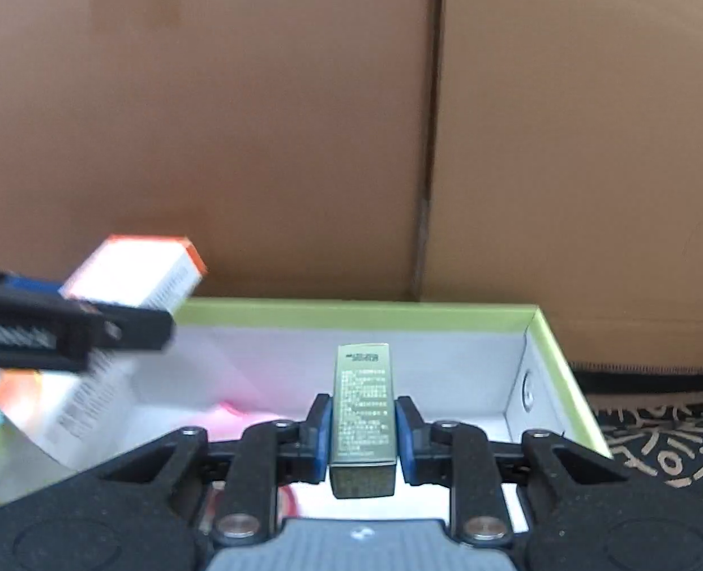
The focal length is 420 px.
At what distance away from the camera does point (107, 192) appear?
238 millimetres

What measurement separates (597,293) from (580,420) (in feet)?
0.44

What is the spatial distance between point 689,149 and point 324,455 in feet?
0.94

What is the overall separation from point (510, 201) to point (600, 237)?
0.07 meters

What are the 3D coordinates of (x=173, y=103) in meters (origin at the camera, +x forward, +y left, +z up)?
(0.215, 0.104, 0.108)

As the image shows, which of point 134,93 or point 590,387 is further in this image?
point 590,387

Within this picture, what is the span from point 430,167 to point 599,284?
0.14m

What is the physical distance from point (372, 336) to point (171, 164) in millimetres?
161

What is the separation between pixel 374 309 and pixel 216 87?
157 millimetres

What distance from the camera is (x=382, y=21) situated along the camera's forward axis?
196 millimetres

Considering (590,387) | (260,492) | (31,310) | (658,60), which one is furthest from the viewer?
(590,387)

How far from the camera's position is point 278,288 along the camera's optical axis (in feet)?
0.89

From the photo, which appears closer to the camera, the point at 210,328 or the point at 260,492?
the point at 260,492

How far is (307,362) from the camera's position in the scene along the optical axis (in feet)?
0.84

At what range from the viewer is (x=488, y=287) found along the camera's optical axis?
262 mm

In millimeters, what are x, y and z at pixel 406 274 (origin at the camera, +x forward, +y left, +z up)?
(266, -35, 7)

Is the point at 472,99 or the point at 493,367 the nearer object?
the point at 472,99

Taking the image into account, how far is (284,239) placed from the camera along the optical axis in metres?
0.26

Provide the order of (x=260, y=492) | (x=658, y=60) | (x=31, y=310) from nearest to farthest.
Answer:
1. (x=260, y=492)
2. (x=31, y=310)
3. (x=658, y=60)

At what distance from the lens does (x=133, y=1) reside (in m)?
0.18

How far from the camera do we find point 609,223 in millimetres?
234

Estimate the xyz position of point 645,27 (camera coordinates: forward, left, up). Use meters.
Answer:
(0.172, -0.175, 0.161)

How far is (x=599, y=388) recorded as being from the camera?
11.57 inches
